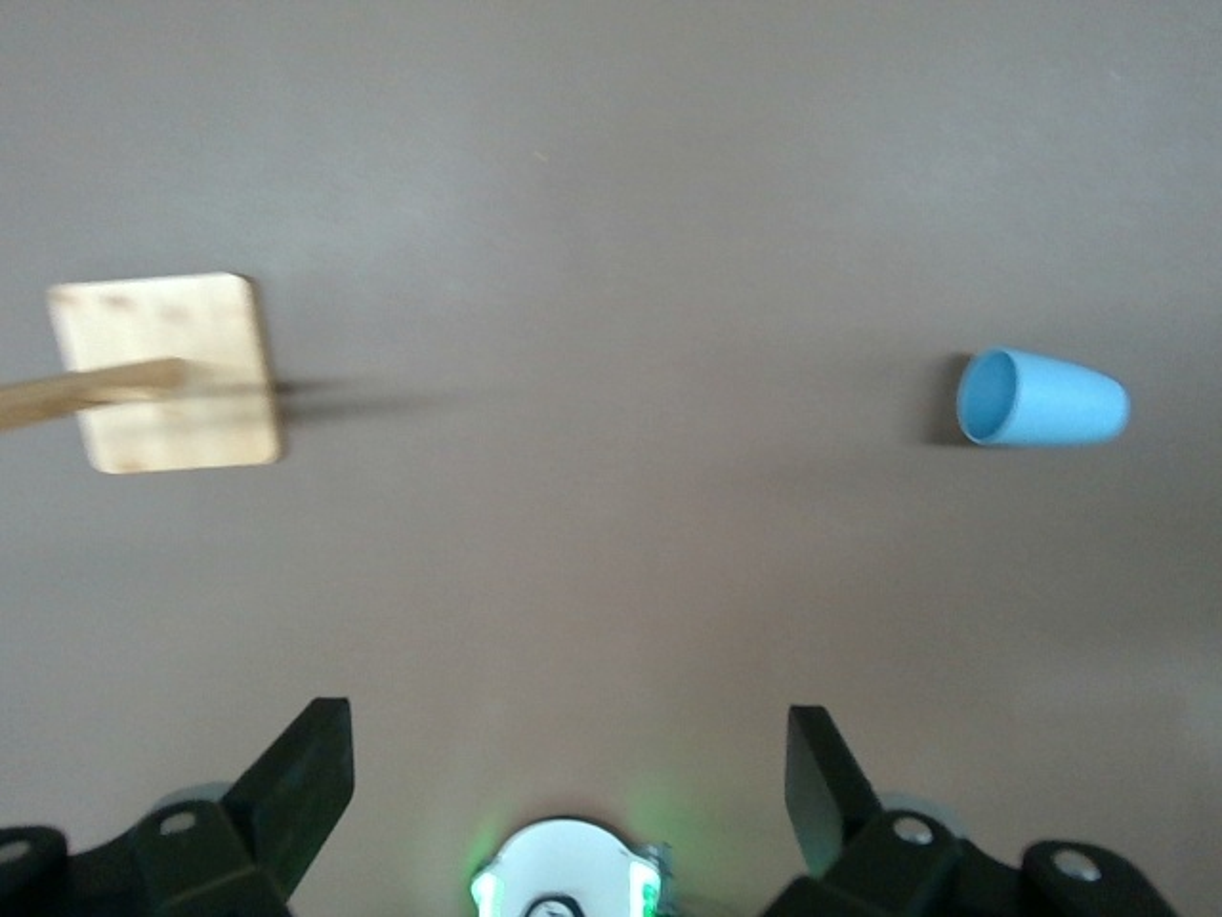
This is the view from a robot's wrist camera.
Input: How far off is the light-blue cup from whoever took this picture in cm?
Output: 56.4cm
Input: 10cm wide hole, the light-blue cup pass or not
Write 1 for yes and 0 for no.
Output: 1
